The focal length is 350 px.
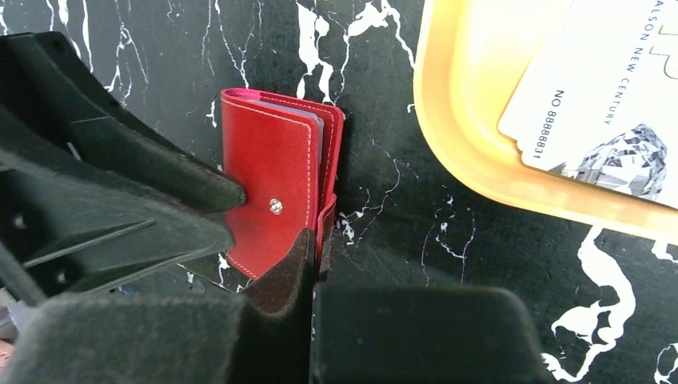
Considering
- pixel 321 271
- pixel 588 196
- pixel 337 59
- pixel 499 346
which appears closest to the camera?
pixel 499 346

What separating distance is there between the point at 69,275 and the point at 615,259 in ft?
0.755

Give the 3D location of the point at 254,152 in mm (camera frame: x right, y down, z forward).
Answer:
(-43, -22, 175)

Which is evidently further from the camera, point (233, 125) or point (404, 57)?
point (233, 125)

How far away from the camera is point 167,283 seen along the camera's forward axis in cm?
30.9

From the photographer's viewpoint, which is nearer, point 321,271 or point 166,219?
point 321,271

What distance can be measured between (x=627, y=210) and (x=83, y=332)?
0.444 feet

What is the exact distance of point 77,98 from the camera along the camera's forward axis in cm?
15.9

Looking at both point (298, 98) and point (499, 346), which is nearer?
point (499, 346)

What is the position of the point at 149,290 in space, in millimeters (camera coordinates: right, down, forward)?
(-181, 90, 328)

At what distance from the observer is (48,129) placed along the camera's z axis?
158mm

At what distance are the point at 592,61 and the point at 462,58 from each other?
42mm

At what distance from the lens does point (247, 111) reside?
169 millimetres

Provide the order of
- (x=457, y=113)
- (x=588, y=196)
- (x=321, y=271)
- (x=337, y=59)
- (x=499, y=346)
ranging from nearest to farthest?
(x=499, y=346), (x=321, y=271), (x=588, y=196), (x=457, y=113), (x=337, y=59)

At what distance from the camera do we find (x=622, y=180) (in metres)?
0.112

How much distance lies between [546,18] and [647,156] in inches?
2.21

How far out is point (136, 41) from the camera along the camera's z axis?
0.229m

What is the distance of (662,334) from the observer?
13.6 cm

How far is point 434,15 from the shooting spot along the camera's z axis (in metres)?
0.103

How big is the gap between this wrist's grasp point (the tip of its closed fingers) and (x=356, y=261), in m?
0.054

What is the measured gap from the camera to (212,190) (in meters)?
0.185

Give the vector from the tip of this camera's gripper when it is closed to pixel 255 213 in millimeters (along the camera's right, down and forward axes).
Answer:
(-39, -8, 42)

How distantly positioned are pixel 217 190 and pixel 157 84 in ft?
0.336

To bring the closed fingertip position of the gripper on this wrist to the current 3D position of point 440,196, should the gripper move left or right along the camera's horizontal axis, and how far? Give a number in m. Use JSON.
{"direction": "right", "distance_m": 0.055}

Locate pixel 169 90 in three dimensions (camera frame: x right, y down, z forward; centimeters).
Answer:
(-11.3, -6.9, 22.8)

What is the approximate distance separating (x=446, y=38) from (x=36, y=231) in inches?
6.95

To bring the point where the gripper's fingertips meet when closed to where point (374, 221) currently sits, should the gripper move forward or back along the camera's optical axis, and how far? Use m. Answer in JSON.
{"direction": "forward", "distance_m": 0.034}
